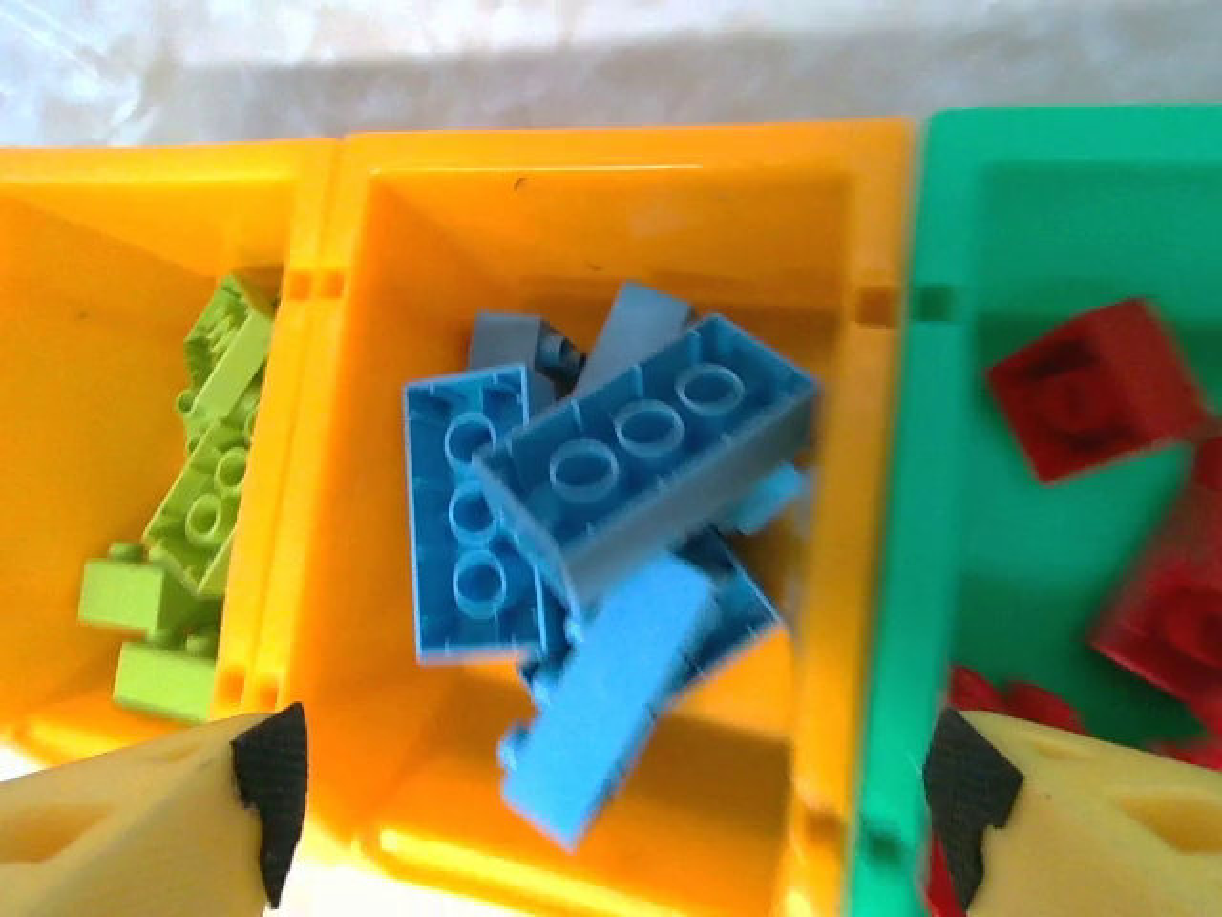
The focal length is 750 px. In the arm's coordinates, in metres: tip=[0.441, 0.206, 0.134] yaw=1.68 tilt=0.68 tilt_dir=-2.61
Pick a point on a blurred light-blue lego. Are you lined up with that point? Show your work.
Blurred light-blue lego: at (615, 702)
Going straight down, the gripper lands at: (730, 672)
Gap right in the image ≈ -0.019 m
Gap up in the image ≈ -0.003 m
Image right, in the arm's axes = (cos(yaw), sin(yaw)) = (cos(1.68), sin(1.68)) = (-0.109, 0.994)
Image up, in the arm's axes = (-sin(yaw), cos(yaw)) = (-0.994, -0.109)
Move = gap right · image right + gap up · image up = -0.019 · (-0.109, 0.994) + (-0.003) · (-0.994, -0.109) = (0.005, -0.019) m
Goal = tip + move = (0.441, 0.206) + (0.005, -0.019) = (0.446, 0.187) m
Distance to move = √(0.005² + (-0.019)²) = 0.01965 m
Lined up (within 0.02 m)? 0.01965 < 0.02, so yes
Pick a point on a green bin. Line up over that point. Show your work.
Green bin: at (1070, 140)
Going straight down, the gripper lands at: (730, 672)
Gap right in the image ≈ 0.066 m
Gap up in the image ≈ 0.092 m
Image right, in the arm's axes = (cos(yaw), sin(yaw)) = (cos(1.68), sin(1.68)) = (-0.109, 0.994)
Image up, in the arm's axes = (-sin(yaw), cos(yaw)) = (-0.994, -0.109)
Move = gap right · image right + gap up · image up = 0.066 · (-0.109, 0.994) + 0.092 · (-0.994, -0.109) = (-0.099, 0.056) m
Goal = tip + move = (0.441, 0.206) + (-0.099, 0.056) = (0.342, 0.262) m
Distance to move = √((-0.099)² + 0.056²) = 0.114 m
Already lined up (within 0.02 m)? 0.114 ≥ 0.02, so no
